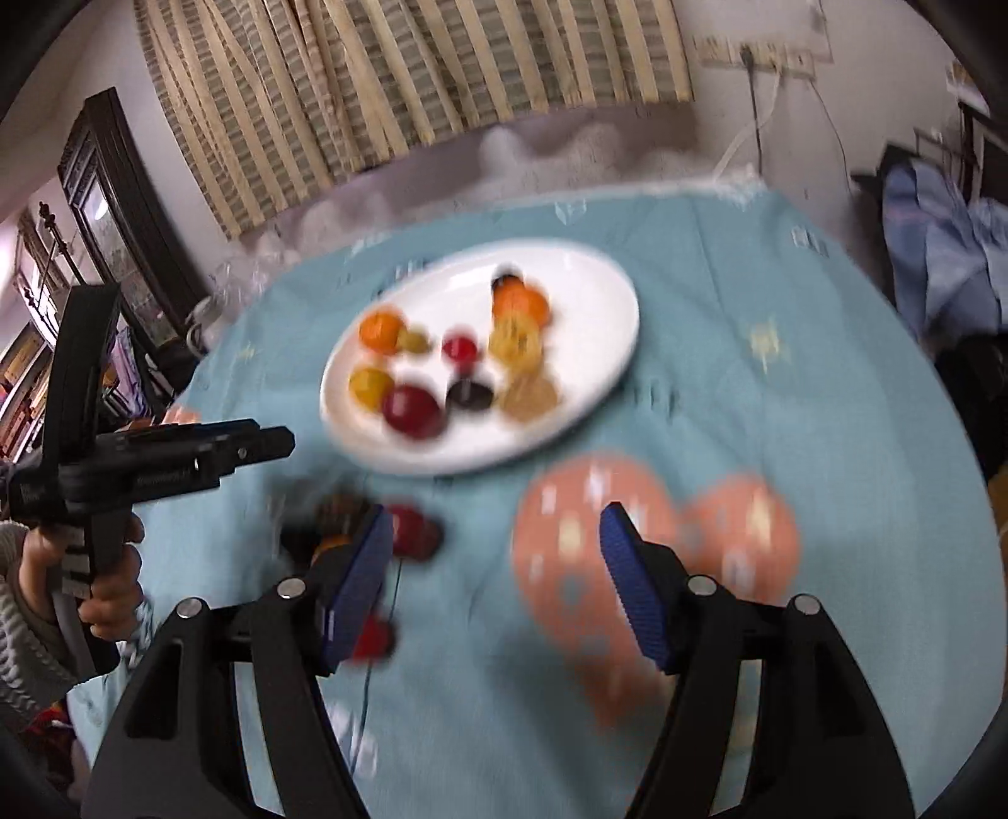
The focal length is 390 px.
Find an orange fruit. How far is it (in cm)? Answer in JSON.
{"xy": [379, 331], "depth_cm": 31.5}
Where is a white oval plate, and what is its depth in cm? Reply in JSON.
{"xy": [589, 339], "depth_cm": 27.0}
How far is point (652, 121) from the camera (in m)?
0.690
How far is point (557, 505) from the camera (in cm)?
20.5
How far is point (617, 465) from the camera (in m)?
0.207
